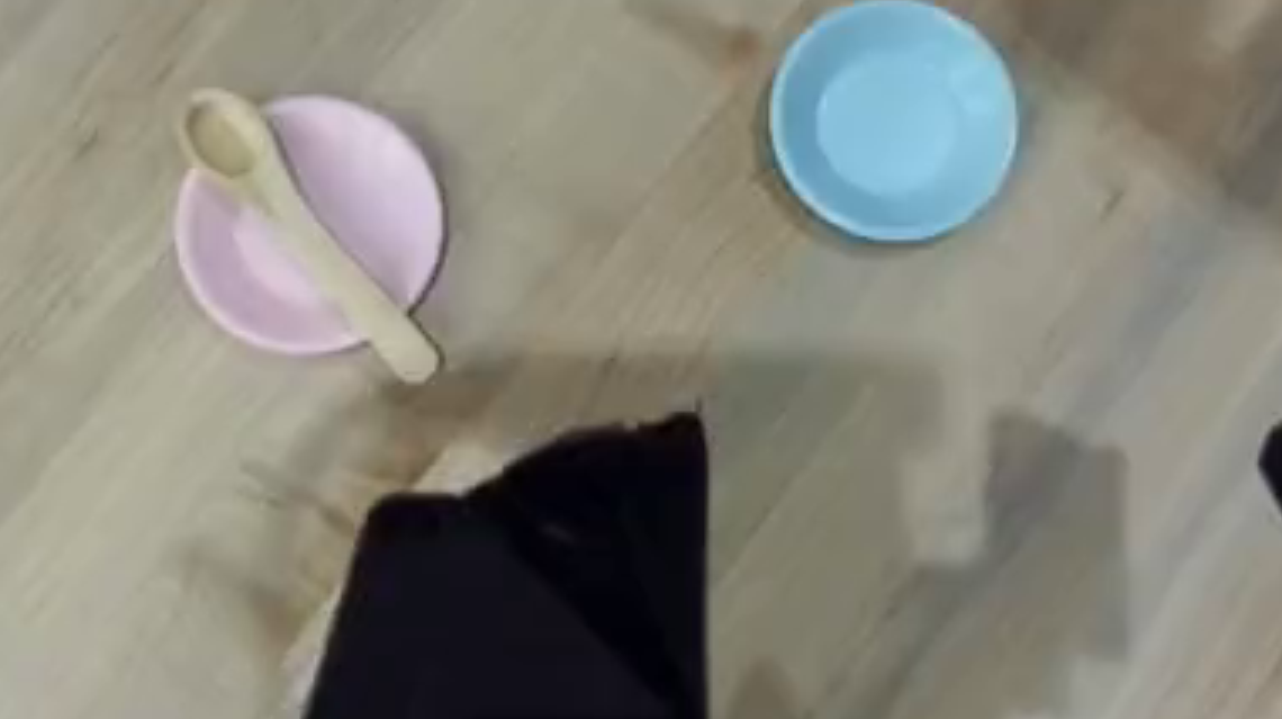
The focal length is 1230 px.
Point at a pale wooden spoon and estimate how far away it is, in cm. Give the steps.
Pixel: (315, 244)
Opposite edges: (185, 101), (440, 356)
Apparent size = sqrt((440 - 185)**2 + (356 - 101)**2) = 361 px
Real size ~ 10.9 cm
Depth = focal length * real size / apparent size = 1230 * 10.9 / 361 = 37.1 cm
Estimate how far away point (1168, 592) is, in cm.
38.9
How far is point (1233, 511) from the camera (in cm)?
39.3
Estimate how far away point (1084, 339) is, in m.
0.396
